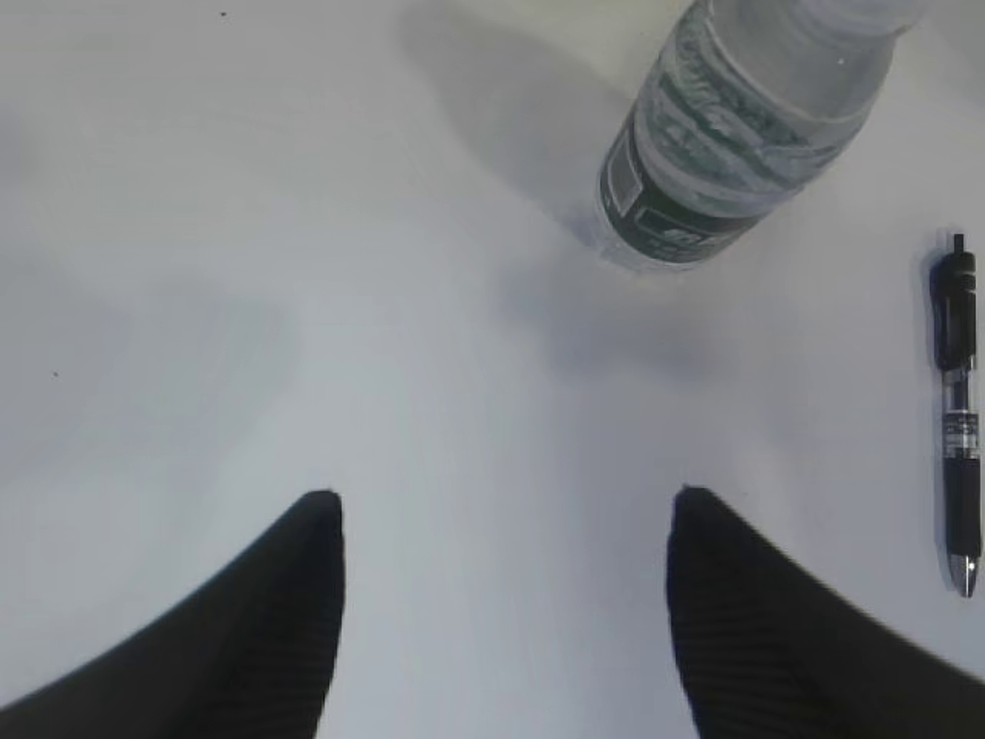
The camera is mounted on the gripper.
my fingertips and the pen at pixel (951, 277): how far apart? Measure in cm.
26.1
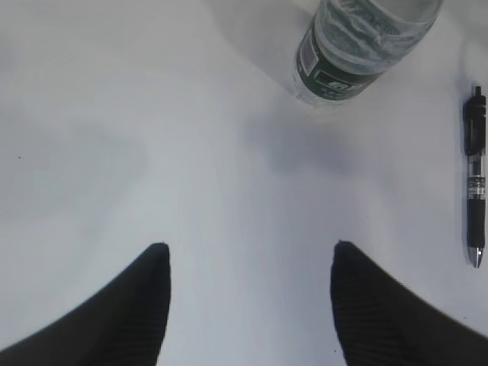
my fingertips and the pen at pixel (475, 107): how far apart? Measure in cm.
26.1
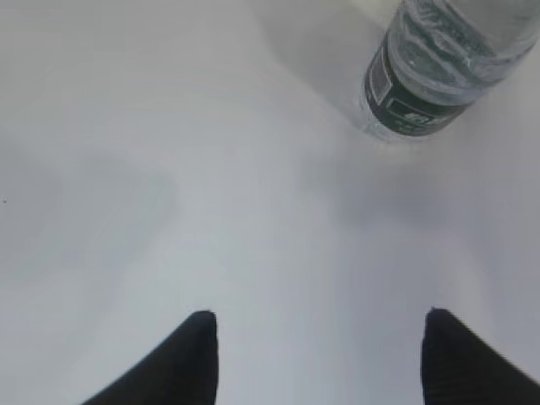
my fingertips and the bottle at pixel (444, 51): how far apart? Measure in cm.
13.0
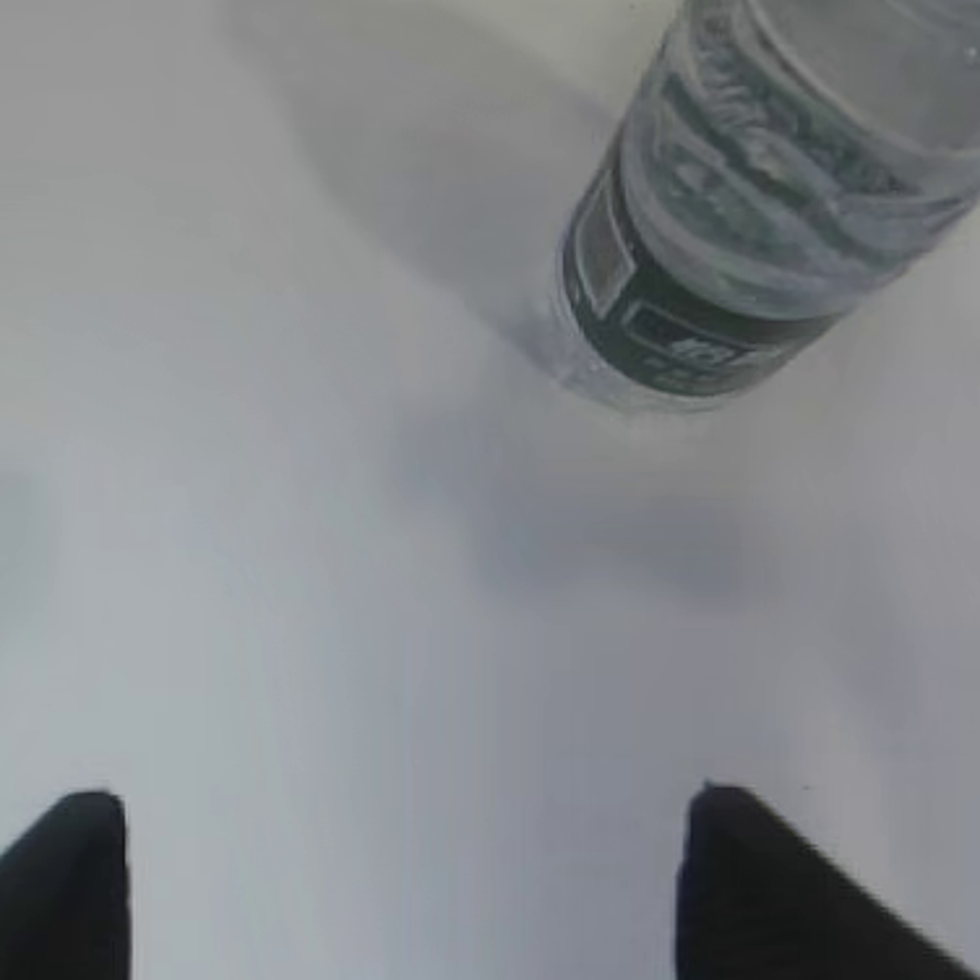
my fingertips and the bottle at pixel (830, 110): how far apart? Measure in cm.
12.6
